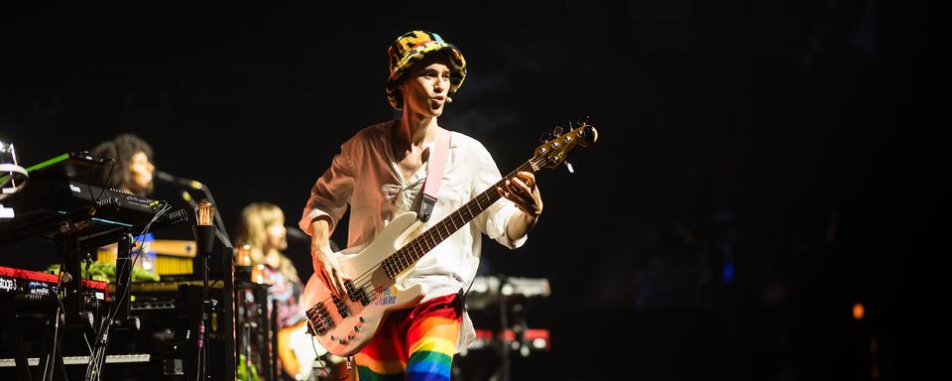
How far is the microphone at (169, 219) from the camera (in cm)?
889.8
